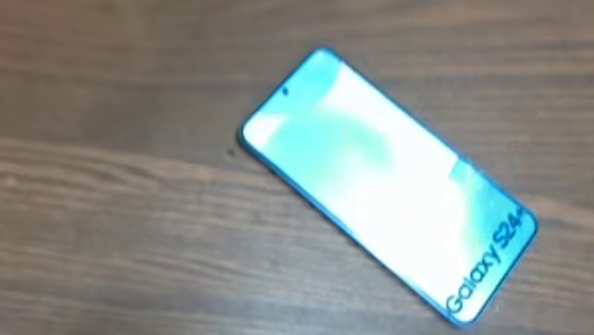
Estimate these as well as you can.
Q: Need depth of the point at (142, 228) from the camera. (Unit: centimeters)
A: It's roughly 33.3 cm from the lens.
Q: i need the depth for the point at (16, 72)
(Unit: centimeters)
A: Close to 34.9 cm.
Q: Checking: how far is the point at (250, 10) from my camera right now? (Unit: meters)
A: The point at (250, 10) sits about 0.379 m away.
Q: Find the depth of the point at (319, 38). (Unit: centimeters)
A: Close to 38.0 cm.
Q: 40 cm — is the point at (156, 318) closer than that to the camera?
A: yes
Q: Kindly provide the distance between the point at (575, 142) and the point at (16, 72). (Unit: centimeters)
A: I'd say 32.1 cm.
